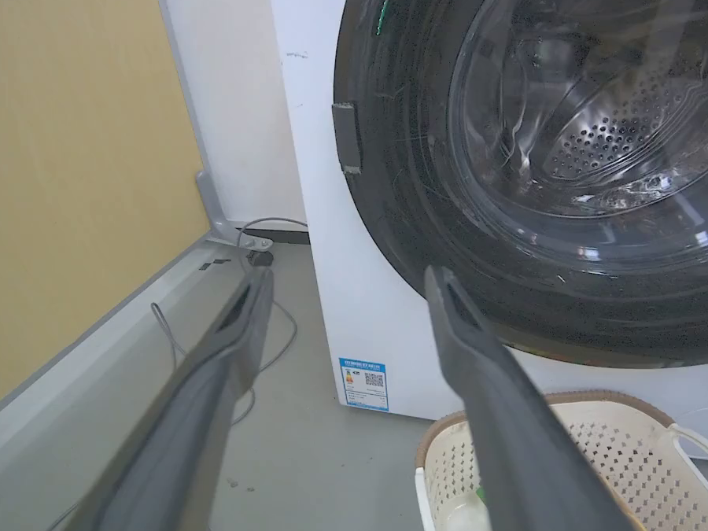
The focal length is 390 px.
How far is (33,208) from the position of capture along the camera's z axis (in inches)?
26.08

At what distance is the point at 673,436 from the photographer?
1.349 ft

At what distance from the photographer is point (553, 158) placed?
0.377 m

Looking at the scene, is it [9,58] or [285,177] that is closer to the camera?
[9,58]

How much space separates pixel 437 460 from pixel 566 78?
17.03 inches

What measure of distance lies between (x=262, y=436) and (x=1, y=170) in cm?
61.0

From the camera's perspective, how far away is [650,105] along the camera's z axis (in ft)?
1.087

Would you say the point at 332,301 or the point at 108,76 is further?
the point at 108,76

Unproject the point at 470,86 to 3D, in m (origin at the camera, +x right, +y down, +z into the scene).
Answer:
(0.106, -0.163, 0.342)

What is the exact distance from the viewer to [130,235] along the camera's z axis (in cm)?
86.4

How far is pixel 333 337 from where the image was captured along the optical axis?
546mm

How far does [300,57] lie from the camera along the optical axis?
0.343 metres

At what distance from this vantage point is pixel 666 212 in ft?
1.197

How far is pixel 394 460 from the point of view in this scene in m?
0.586

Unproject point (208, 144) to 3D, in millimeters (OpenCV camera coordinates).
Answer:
(-403, -336, 1052)

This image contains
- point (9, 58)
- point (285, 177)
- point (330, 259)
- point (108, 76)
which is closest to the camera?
point (330, 259)

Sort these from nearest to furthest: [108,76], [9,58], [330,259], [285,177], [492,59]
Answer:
1. [492,59]
2. [330,259]
3. [9,58]
4. [108,76]
5. [285,177]

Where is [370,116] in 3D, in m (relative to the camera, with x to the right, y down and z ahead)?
(0.013, -0.130, 0.331)

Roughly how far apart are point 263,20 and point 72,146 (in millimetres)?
475

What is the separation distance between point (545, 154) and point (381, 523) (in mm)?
499

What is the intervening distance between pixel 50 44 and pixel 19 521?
2.553 feet

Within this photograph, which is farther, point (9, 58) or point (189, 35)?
point (189, 35)

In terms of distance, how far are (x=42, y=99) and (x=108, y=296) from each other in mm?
401
